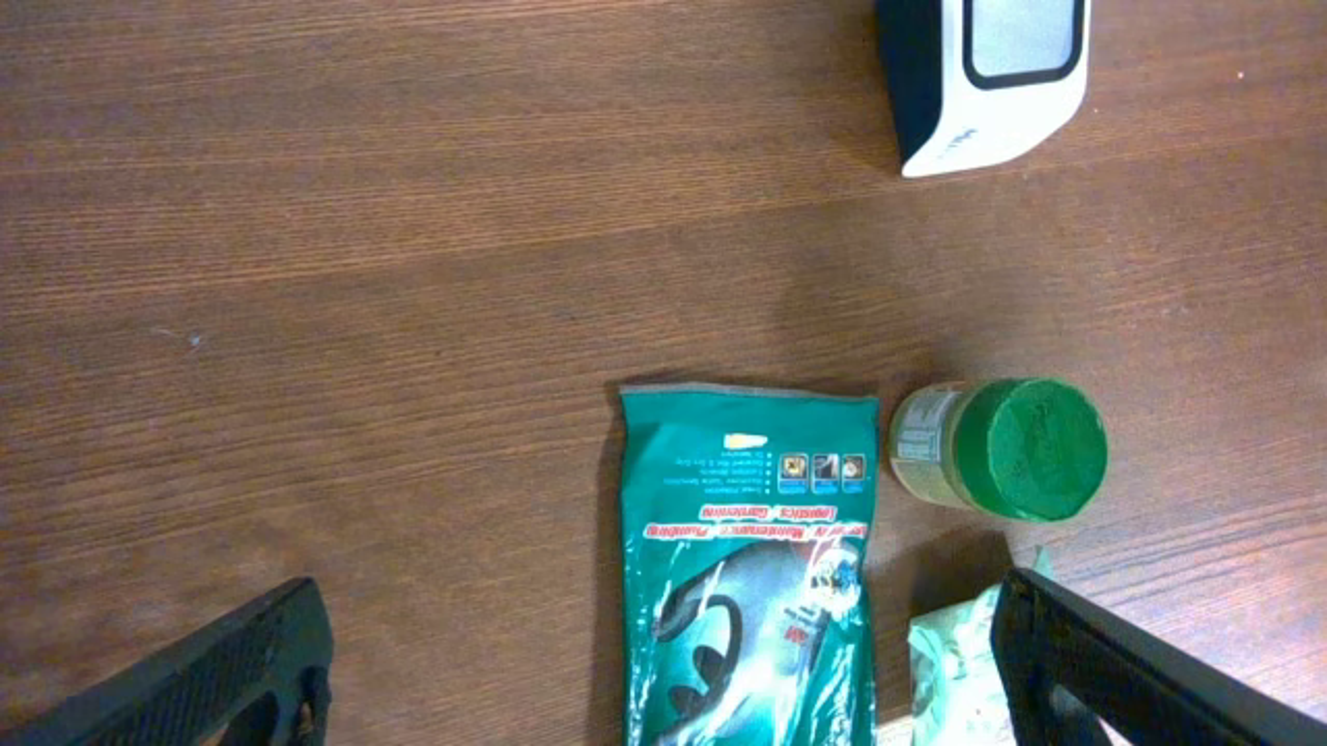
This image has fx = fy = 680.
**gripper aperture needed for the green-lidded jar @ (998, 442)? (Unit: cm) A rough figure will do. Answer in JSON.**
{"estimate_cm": 6}

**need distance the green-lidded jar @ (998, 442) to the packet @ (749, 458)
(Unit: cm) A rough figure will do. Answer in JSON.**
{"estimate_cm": 11}

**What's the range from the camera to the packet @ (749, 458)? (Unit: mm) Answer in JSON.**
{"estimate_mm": 340}

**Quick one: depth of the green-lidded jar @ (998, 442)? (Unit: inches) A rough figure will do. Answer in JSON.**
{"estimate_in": 12}

